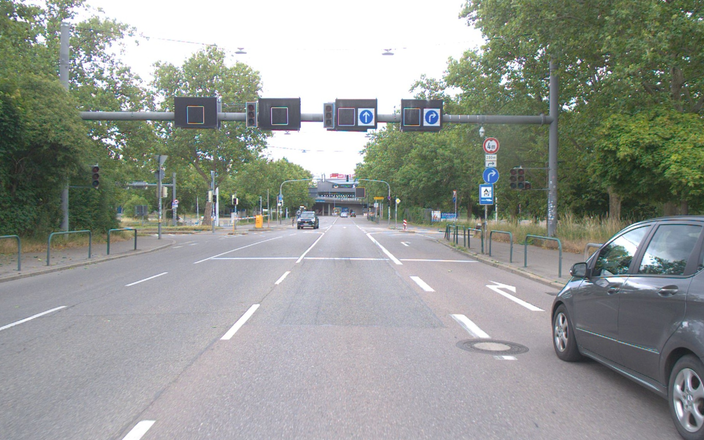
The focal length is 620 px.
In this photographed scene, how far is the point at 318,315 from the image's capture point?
950 centimetres

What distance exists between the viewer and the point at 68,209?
27.1 m

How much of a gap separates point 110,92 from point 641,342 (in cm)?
3216

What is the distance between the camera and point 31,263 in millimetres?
18342

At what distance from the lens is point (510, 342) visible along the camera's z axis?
765 cm

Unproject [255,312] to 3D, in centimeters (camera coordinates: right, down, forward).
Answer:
(-147, 135, 957)

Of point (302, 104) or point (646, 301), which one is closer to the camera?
point (646, 301)

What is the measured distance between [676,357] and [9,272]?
15.5 metres

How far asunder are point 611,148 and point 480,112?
13.1 metres

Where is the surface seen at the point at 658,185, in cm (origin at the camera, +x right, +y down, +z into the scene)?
(941, -102, 1910)

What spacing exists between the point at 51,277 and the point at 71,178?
9.34 metres

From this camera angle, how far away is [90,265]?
61.8 ft

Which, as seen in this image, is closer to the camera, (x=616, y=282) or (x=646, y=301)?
(x=646, y=301)

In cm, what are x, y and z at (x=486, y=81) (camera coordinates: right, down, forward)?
(726, -710, 3349)

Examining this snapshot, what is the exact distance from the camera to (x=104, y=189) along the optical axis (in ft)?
97.6

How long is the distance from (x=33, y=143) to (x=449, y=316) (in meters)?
19.4

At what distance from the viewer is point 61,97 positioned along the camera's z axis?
2419 centimetres

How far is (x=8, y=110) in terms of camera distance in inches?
720

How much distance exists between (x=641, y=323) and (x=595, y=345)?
987mm

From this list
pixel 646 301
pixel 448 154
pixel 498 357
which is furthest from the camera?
pixel 448 154

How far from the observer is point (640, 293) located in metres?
5.22

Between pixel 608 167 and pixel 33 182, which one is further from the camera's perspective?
pixel 33 182

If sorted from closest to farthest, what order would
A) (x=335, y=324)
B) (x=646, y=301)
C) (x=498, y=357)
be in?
(x=646, y=301) → (x=498, y=357) → (x=335, y=324)
